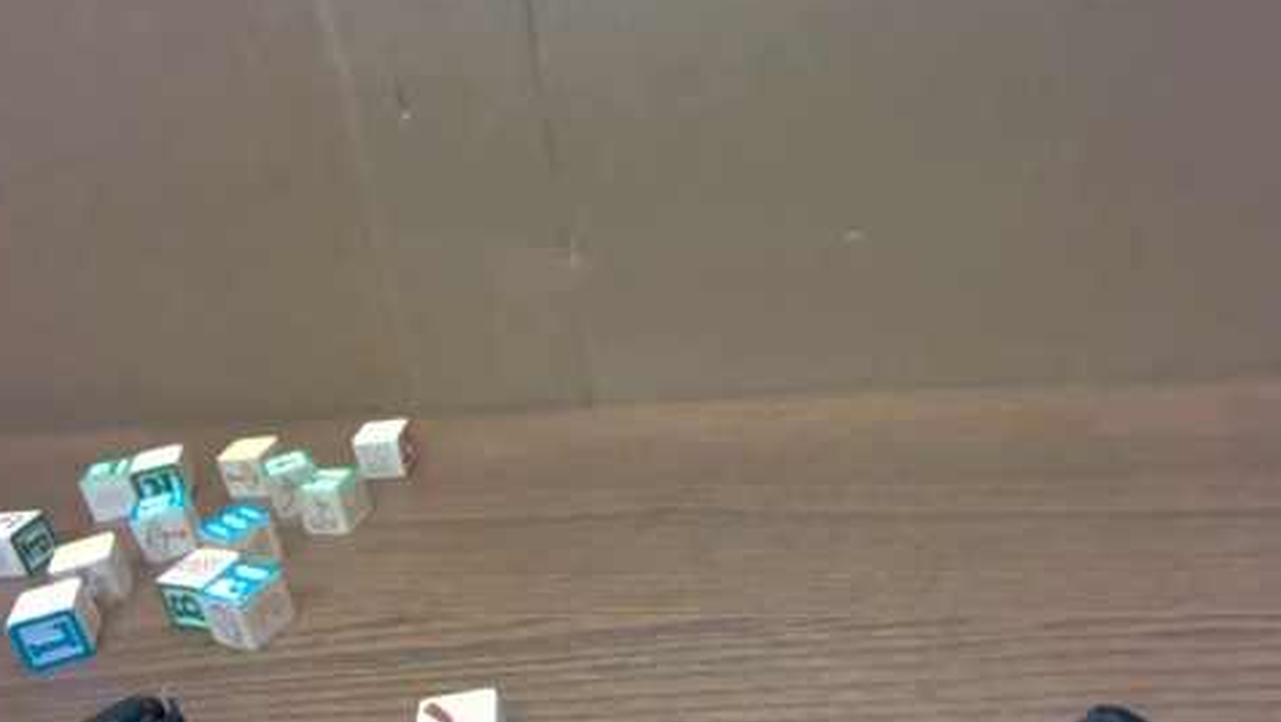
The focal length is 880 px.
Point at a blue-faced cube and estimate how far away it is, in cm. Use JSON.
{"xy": [55, 615], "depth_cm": 43.1}
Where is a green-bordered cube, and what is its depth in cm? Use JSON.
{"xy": [329, 497], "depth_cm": 51.6}
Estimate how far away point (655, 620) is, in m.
0.413
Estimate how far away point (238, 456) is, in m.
0.567
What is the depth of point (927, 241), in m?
0.569
